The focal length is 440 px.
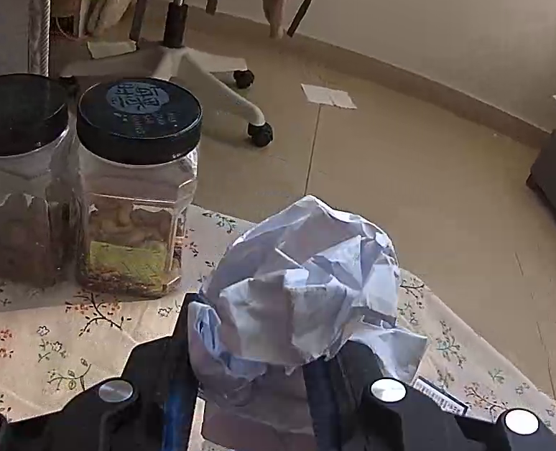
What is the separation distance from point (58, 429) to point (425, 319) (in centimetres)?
42.8

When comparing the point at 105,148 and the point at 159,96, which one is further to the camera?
the point at 159,96

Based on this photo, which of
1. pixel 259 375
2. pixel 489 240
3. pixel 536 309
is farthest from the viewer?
pixel 489 240

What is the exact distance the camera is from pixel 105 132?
0.267 meters

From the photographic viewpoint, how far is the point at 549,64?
4.844 ft

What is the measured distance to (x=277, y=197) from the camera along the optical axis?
3.134 ft

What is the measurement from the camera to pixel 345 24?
155.6 cm

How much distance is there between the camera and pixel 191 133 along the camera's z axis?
29.5 centimetres

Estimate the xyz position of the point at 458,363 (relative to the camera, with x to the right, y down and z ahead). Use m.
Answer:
(0.188, 0.145, 0.419)

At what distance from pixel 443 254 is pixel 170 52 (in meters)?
0.808

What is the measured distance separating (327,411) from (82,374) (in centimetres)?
28.1

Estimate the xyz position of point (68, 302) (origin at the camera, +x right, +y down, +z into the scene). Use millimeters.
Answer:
(-175, 67, 340)

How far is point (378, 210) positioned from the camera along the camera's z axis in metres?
1.020

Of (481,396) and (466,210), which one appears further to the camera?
(466,210)

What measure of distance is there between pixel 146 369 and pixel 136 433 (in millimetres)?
19

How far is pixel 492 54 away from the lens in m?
1.513

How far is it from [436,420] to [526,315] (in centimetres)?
98.9

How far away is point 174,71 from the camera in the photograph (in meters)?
1.028

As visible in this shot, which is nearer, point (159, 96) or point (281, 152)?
point (159, 96)

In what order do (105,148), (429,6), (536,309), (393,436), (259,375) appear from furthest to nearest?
(429,6), (536,309), (105,148), (259,375), (393,436)

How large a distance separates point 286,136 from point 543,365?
0.848 meters

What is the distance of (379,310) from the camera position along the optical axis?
110 mm

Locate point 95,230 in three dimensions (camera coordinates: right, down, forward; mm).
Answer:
(-140, 5, 319)
